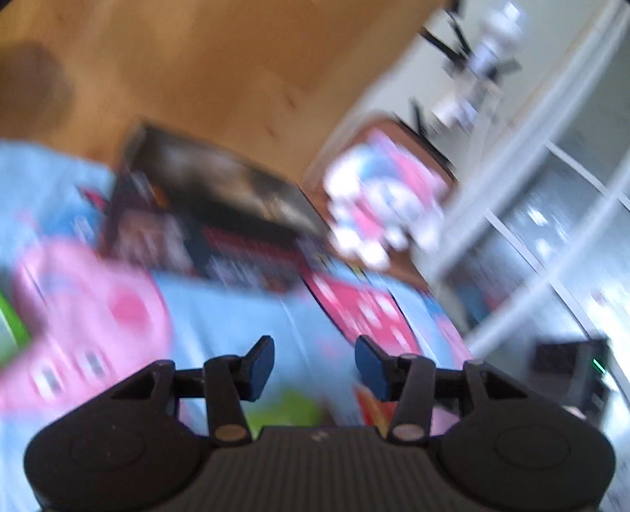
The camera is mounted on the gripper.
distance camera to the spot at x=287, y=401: 0.20 m.
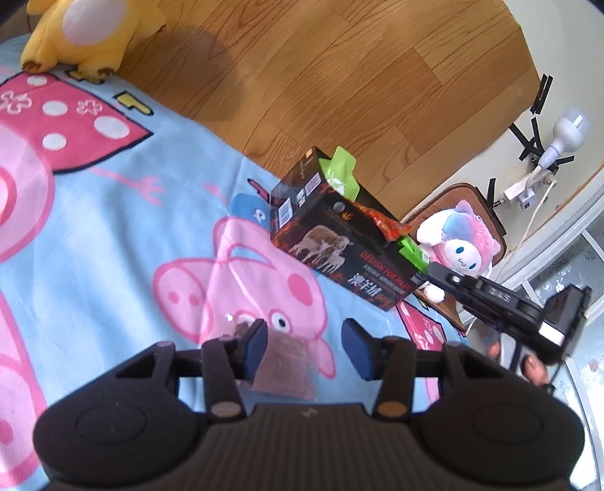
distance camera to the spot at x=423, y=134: 0.44 m.
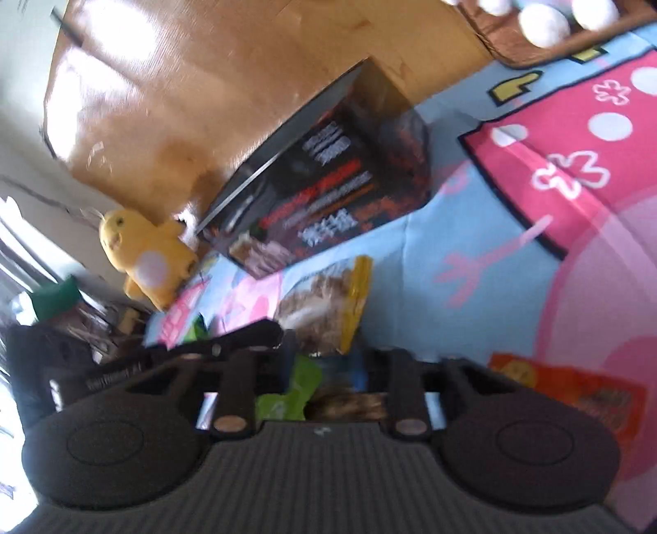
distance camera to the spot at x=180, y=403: 0.06 m.
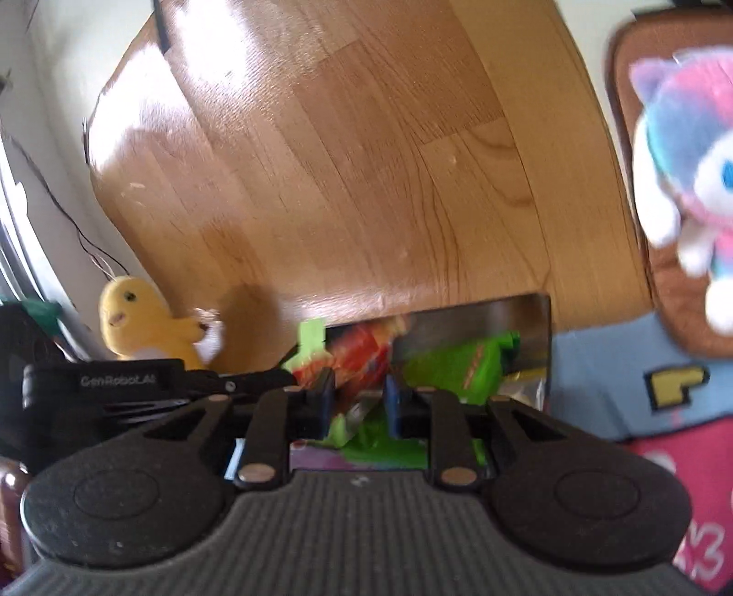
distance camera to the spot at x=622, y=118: 0.19 m.
